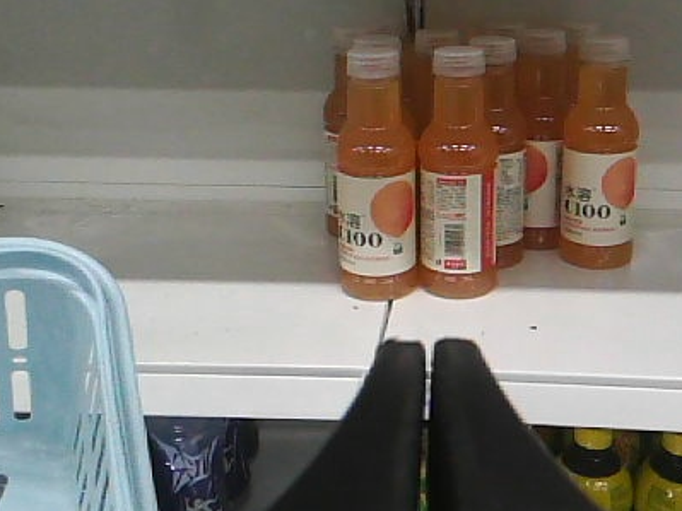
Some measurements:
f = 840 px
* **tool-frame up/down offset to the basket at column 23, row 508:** 23 cm down.
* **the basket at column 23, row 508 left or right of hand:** Left.
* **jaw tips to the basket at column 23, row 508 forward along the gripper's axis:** 24 cm.
